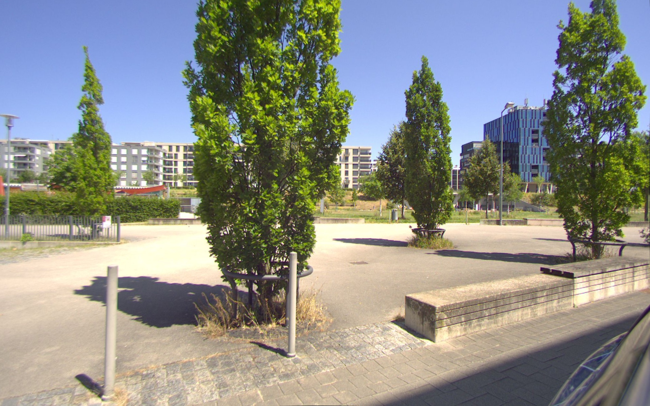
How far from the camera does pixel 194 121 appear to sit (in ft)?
12.7

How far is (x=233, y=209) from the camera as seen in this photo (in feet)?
13.5

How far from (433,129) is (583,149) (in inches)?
175

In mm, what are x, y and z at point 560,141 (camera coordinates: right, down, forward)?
(6539, -1513, 9150)

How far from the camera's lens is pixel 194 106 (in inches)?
149

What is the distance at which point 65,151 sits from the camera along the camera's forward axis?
2843 cm

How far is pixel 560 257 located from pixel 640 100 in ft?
13.7

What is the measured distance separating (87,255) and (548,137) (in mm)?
13292

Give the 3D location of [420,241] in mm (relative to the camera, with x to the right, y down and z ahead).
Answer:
(3642, 1476, 12220)

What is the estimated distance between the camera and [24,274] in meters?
6.93

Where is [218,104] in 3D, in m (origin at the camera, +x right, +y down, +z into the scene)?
(-1.10, -0.98, 3.63)

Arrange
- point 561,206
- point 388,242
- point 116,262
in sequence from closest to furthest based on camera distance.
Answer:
1. point 116,262
2. point 561,206
3. point 388,242

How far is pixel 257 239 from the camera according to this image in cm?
375

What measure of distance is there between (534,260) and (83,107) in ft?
53.6

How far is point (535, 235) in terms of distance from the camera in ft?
50.2

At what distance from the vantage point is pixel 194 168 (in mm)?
3864

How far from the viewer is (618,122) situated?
801 centimetres

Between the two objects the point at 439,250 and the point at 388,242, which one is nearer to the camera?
the point at 439,250

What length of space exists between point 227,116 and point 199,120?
285 mm

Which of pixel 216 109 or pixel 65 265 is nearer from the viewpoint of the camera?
pixel 216 109

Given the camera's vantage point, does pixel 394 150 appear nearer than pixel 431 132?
No

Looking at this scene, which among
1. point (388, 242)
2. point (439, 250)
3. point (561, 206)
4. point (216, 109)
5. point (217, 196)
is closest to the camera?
point (216, 109)

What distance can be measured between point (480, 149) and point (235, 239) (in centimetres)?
3399
